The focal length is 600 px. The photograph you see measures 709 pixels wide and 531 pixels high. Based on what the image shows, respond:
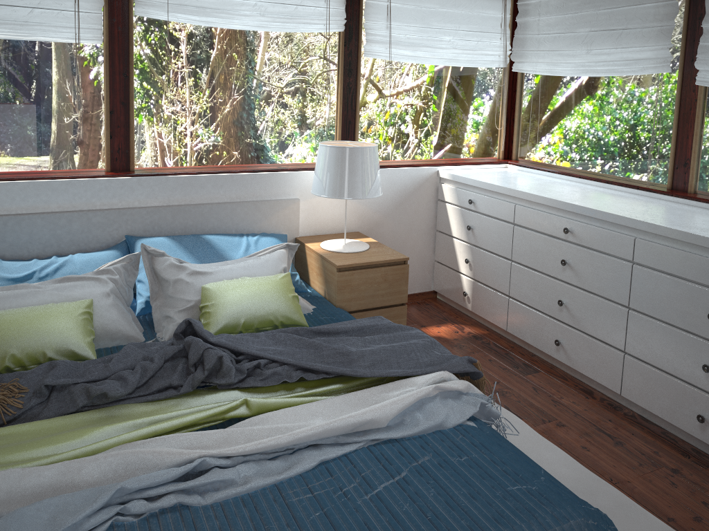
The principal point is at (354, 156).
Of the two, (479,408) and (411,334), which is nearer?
(479,408)

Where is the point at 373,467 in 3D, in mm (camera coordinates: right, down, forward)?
(57, 925, 1795)

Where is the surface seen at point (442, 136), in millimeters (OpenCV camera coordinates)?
(607, -135, 4188)

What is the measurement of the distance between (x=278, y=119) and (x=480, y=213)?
135 cm

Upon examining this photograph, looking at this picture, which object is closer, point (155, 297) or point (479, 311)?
point (155, 297)

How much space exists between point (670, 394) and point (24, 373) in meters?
2.52

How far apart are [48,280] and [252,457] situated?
55.4 inches

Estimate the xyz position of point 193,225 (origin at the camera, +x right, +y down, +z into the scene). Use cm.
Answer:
(-88, 38, 331)

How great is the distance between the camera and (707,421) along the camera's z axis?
240 centimetres

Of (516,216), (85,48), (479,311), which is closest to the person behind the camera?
(85,48)

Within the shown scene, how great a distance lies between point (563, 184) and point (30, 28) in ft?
9.86

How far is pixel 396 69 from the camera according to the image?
156 inches

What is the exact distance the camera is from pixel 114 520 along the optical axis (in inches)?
60.1

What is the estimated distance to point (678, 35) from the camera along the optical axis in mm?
3244

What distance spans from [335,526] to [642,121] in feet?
9.19

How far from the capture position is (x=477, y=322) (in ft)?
12.2

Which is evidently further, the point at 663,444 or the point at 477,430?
the point at 663,444

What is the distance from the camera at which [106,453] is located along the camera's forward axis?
5.47ft

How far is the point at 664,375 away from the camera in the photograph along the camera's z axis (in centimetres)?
256

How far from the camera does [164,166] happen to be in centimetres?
337

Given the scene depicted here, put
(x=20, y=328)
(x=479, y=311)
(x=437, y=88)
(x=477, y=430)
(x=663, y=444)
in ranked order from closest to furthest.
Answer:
(x=477, y=430), (x=20, y=328), (x=663, y=444), (x=479, y=311), (x=437, y=88)

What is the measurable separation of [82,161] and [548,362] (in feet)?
8.82

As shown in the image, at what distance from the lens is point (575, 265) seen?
2.99 metres
